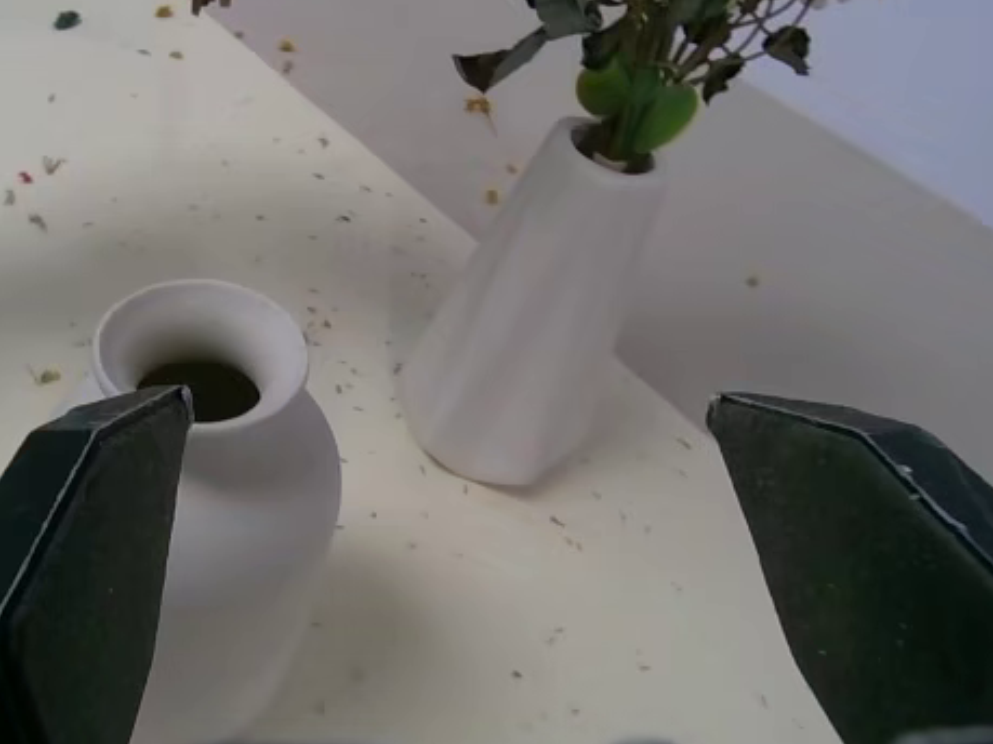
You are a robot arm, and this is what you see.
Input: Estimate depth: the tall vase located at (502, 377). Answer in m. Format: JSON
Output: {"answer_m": 0.31}
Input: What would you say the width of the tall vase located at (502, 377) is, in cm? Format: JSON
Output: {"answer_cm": 6}
